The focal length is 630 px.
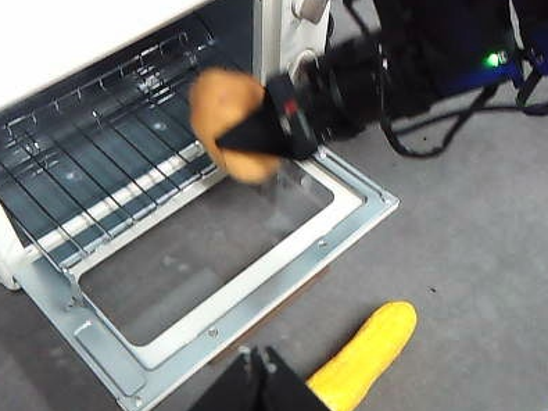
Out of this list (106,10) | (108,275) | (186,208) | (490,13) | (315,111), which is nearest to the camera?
(490,13)

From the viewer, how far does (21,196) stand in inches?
22.01

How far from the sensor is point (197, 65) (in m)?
0.675

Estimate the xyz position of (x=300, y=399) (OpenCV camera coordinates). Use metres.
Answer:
(0.004, 0.032, 0.103)

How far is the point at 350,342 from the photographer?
1.608 ft

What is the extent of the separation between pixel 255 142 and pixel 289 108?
4.0 centimetres

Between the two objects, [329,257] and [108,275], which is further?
[108,275]

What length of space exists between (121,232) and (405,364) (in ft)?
0.859

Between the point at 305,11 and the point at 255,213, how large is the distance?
186 mm

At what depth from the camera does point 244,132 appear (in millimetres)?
475

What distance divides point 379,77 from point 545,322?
0.862ft

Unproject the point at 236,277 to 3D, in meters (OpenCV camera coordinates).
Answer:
(-0.030, 0.058, 0.506)

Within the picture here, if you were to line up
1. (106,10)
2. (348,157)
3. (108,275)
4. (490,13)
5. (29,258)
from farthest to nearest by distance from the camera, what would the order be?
1. (348,157)
2. (108,275)
3. (29,258)
4. (106,10)
5. (490,13)

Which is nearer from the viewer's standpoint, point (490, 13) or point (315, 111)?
point (490, 13)

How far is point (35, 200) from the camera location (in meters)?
0.557

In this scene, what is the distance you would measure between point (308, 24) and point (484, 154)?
0.231 meters

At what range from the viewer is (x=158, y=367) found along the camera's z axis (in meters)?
0.455

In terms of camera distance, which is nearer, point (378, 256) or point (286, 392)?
point (286, 392)

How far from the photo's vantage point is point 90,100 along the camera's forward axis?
638 millimetres

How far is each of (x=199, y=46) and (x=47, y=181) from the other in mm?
221

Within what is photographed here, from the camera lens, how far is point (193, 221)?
59.5 cm

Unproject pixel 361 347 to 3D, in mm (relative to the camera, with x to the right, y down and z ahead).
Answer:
(67, 109, 477)

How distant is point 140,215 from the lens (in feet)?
1.785
